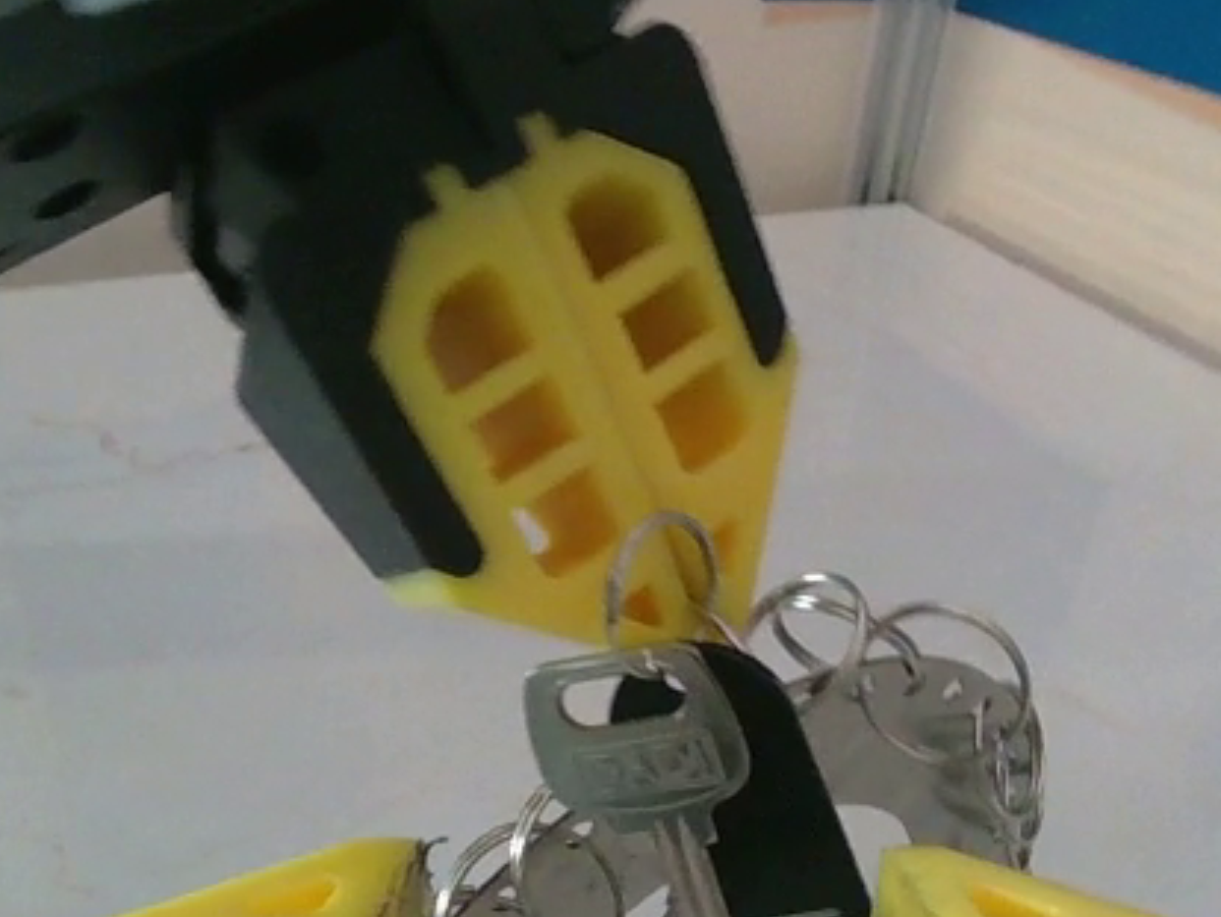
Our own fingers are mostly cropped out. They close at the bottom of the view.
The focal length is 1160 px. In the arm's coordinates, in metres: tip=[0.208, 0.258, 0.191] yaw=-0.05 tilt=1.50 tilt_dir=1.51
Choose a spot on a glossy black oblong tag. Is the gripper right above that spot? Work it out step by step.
Glossy black oblong tag: at (768, 847)
Spot straight below the gripper: below the picture
Error right in the picture ≈ 0.016 m
Error up in the picture ≈ 0.029 m
Picture right, in the arm's axes = (cos(yaw), sin(yaw)) = (cos(-0.05), sin(-0.05)) = (0.999, -0.050)
Picture up, in the arm's axes = (-sin(yaw), cos(yaw)) = (0.050, 0.999)
Move = error right × picture right + error up × picture up = 0.016 × (0.999, -0.050) + 0.029 × (0.050, 0.999) = (0.017, 0.028) m
Target = tip + move = (0.208, 0.258) + (0.017, 0.028) = (0.225, 0.286) m
Length of the move = √(0.017² + 0.028²) = 0.033 m
Lined up (within 0.02 m)? 0.033 ≥ 0.02, so no
